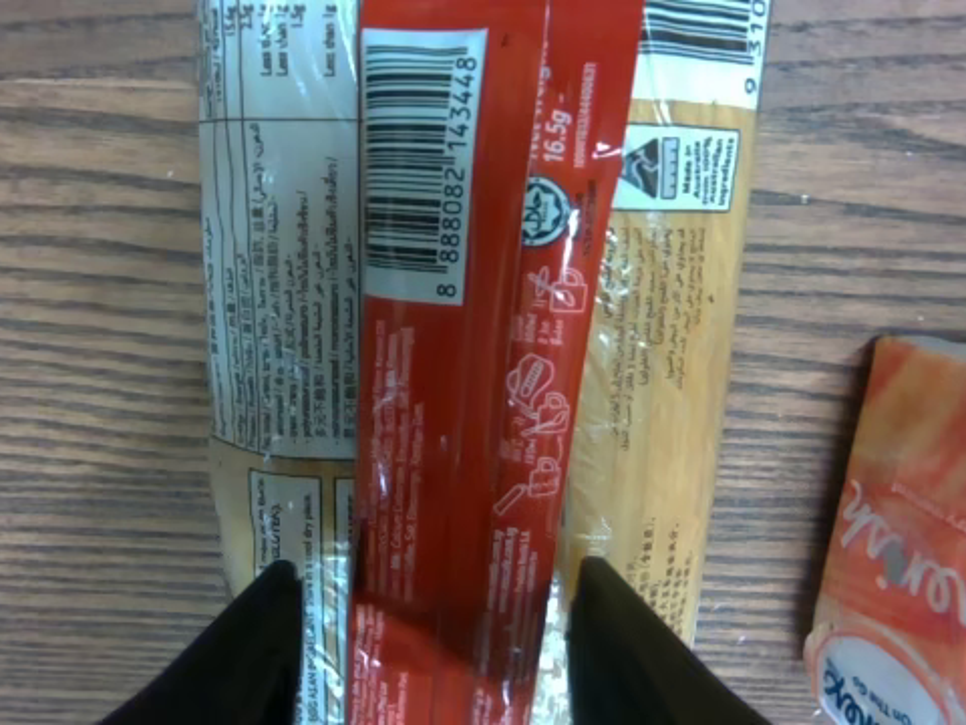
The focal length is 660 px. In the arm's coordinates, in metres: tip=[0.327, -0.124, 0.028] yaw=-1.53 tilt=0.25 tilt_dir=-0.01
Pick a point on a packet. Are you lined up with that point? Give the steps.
Packet: pixel (936, 645)
Spot straight below the gripper: (420, 595)
Gap right in the image ≈ 0.081 m
Gap up in the image ≈ -0.010 m
Image right, in the arm's axes = (cos(yaw), sin(yaw)) = (cos(-1.53), sin(-1.53)) = (0.041, -0.999)
Image up, in the arm's axes = (-sin(yaw), cos(yaw)) = (0.999, 0.041)
Move = gap right · image right + gap up · image up = 0.081 · (0.041, -0.999) + (-0.010) · (0.999, 0.041) = (-0.007, -0.081) m
Target = tip + move = (0.327, -0.124) + (-0.007, -0.081) = (0.320, -0.205) m
Length of the move = √((-0.007)² + (-0.081)²) = 0.081 m
Lined up (within 0.02 m)? 0.081 ≥ 0.02, so no
